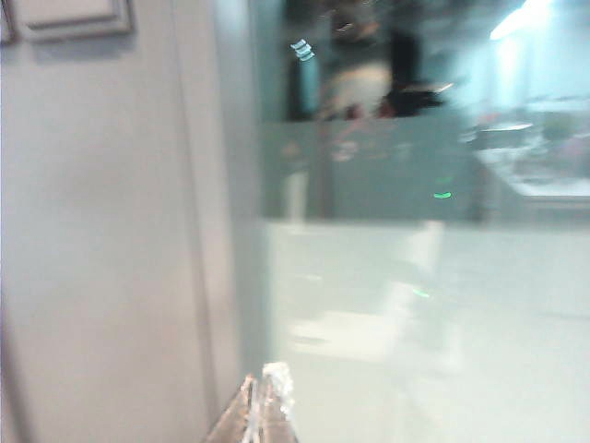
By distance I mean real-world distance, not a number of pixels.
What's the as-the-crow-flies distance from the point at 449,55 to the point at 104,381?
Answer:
roughly 257.8 cm
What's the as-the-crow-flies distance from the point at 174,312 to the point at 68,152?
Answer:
roughly 15.0 cm
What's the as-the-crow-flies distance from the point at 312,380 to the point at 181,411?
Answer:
roughly 12.0 cm
